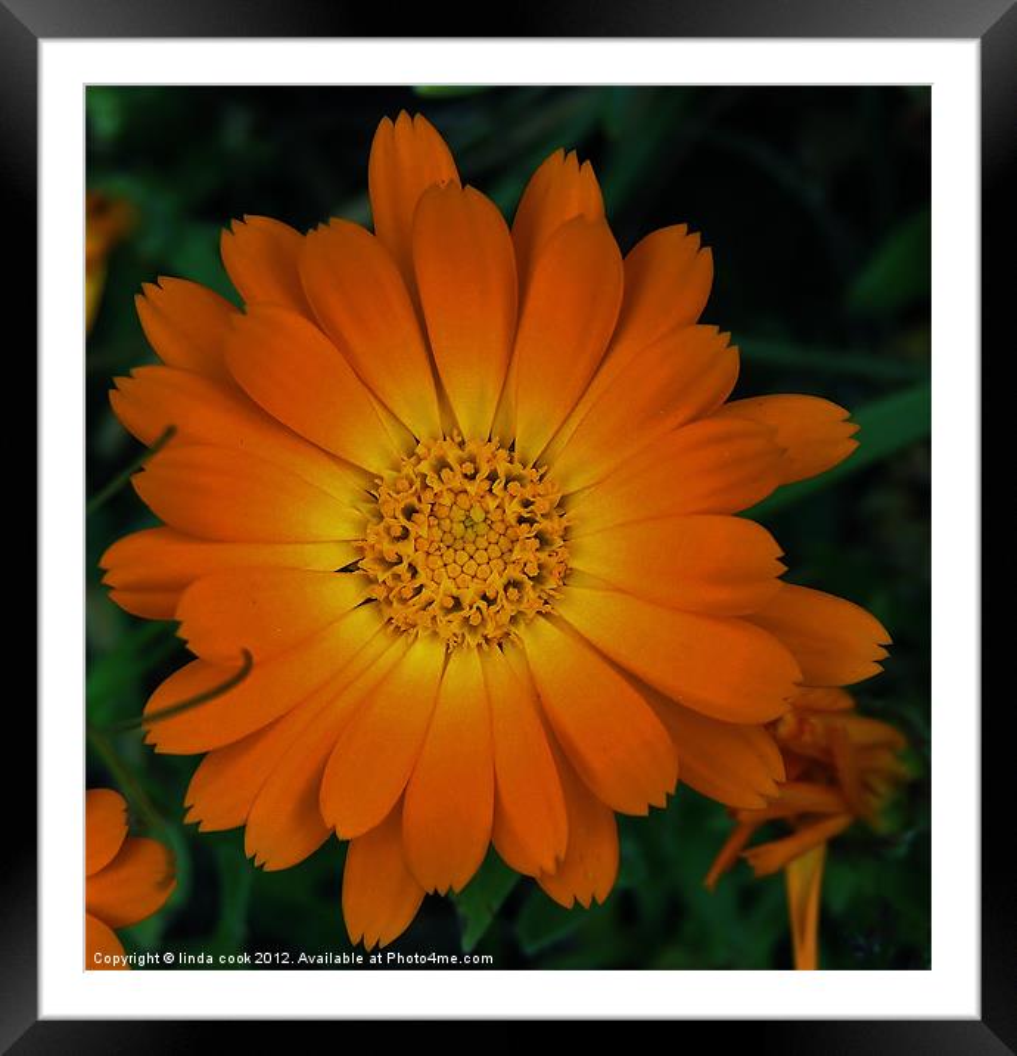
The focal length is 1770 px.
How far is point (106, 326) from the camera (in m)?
0.148
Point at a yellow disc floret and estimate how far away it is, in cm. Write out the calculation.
Position in the image: (465, 542)
Edges: (459, 645), (470, 440)
Size in pixels = √((470 - 459)² + (645 - 440)²) = 205 px
Real size ≈ 1.6 cm
Depth = focal length · real size / size in pixels = 1770 · 1.6 / 205 = 13.8 cm
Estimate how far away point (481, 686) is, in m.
0.139
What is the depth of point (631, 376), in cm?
13.0
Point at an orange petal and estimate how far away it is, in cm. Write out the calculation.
Position in the image: (466, 300)
Edges: (454, 185), (481, 438)
Size in pixels = √((481 - 454)² + (438 - 185)²) = 254 px
Real size ≈ 1.9 cm
Depth = focal length · real size / size in pixels = 1770 · 1.9 / 254 = 13.2 cm
